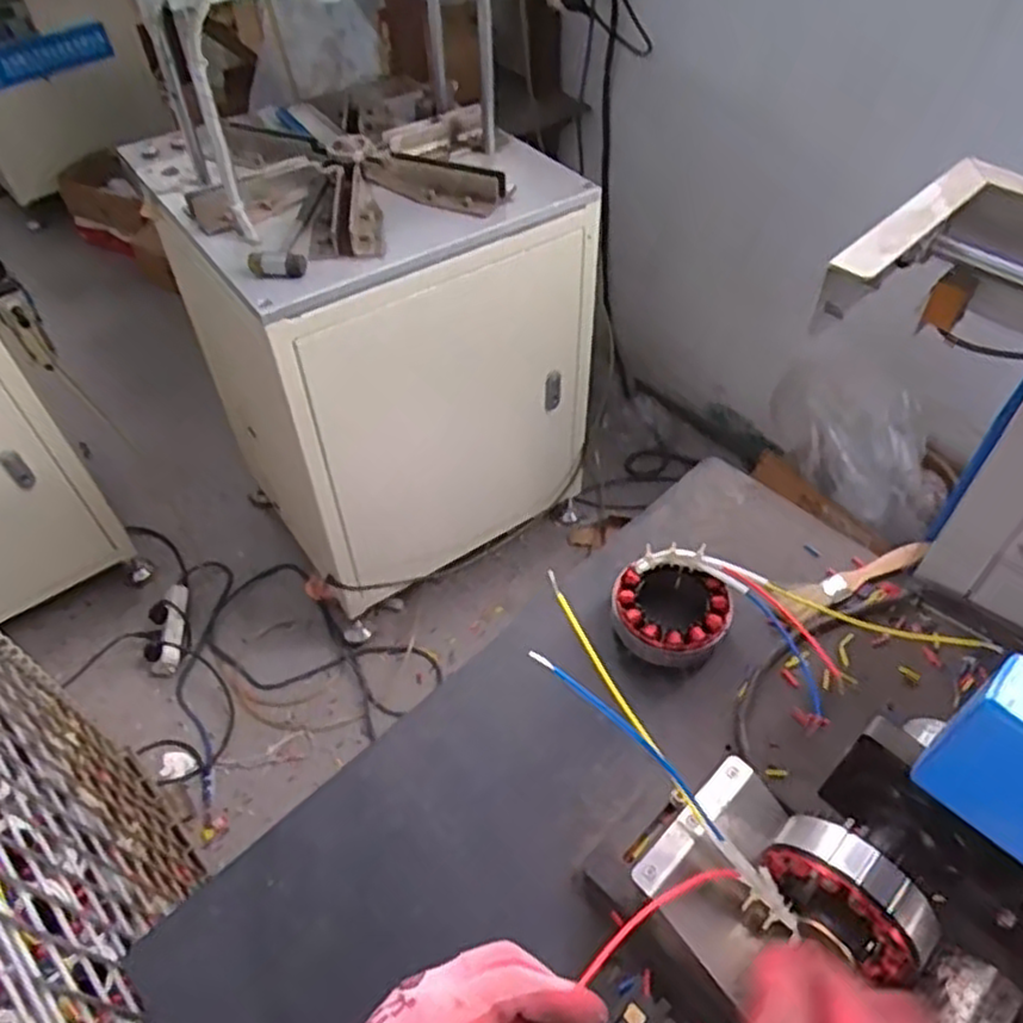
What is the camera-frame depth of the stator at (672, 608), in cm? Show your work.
Edges: (610, 608), (733, 608)
Physical size across the line of sight ≈ 9.5 cm
Apparent size = 733 - 610 = 123 px
Focal length ≈ 790 px
Depth = focal length · physical size / apparent size = 790 · 9.5 / 123 = 61.0 cm
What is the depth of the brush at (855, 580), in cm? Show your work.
Edges: (768, 590), (928, 547)
Physical size across the line of sight ≈ 13.4 cm
Apparent size = √((928 - 768)² + (590 - 547)²) = 166 px
Depth = focal length · physical size / apparent size = 790 · 13.4 / 166 = 63.8 cm
